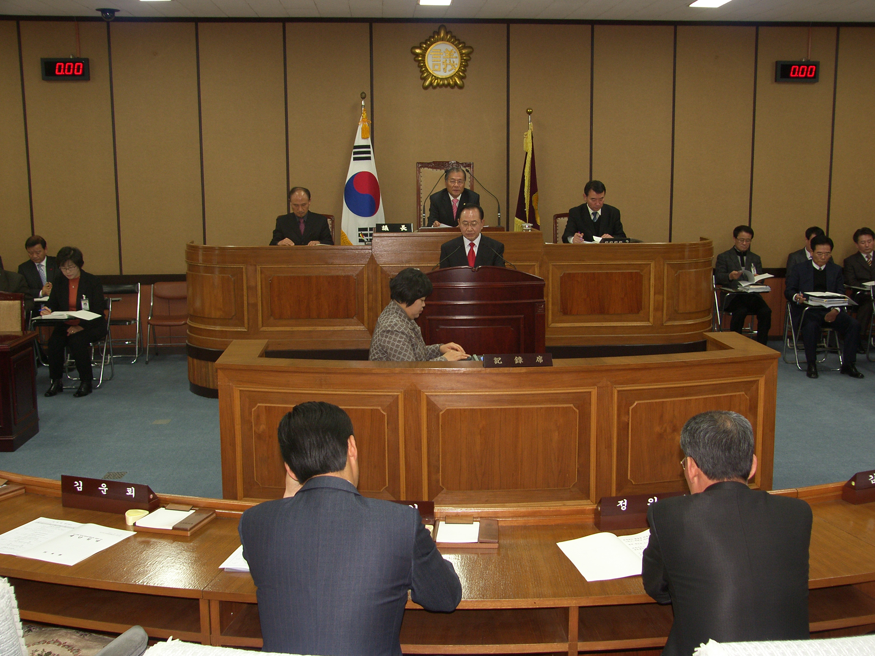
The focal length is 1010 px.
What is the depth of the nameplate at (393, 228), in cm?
821.5
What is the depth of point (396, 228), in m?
8.175
